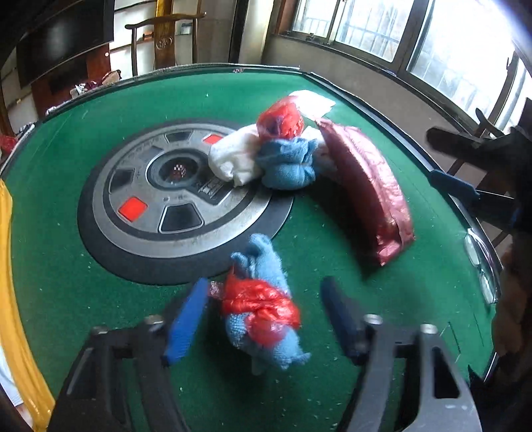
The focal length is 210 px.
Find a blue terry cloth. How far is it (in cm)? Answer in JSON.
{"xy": [285, 161], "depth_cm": 16.8}
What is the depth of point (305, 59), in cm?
124.6
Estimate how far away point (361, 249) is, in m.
0.17
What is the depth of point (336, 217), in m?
0.18
